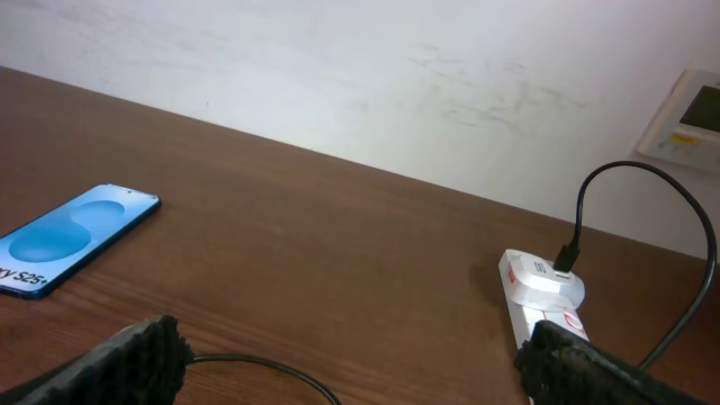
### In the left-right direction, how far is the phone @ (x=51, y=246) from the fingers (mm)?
Left by 262 mm.

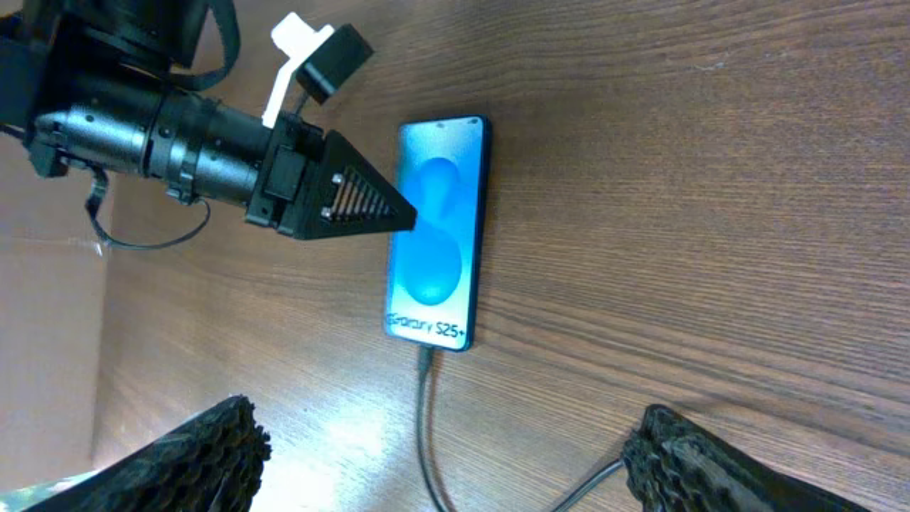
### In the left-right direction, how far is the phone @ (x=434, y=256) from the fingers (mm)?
Left by 13 mm.

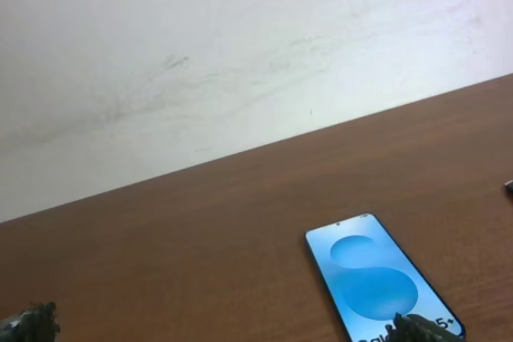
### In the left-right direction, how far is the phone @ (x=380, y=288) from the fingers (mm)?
Right by 121 mm.

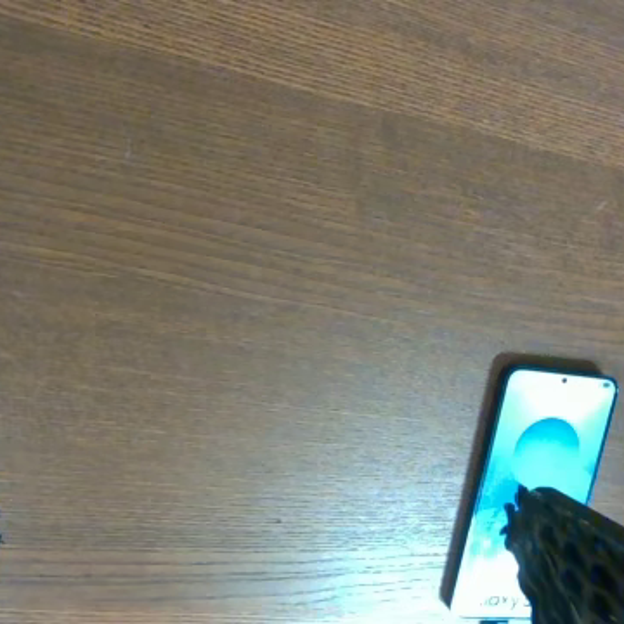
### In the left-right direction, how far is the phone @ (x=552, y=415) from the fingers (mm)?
Right by 167 mm.

